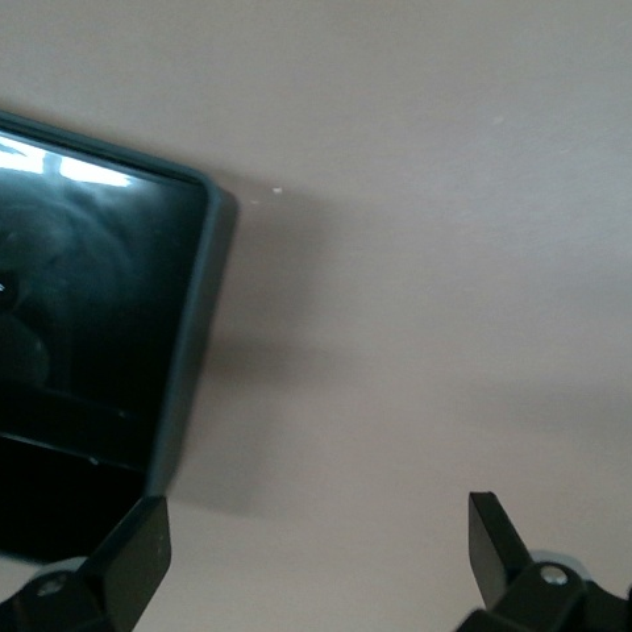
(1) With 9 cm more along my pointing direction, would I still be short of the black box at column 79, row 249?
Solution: Yes
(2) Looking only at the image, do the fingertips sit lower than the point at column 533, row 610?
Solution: No
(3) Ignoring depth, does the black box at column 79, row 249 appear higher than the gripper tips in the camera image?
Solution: Yes
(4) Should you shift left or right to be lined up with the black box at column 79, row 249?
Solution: left
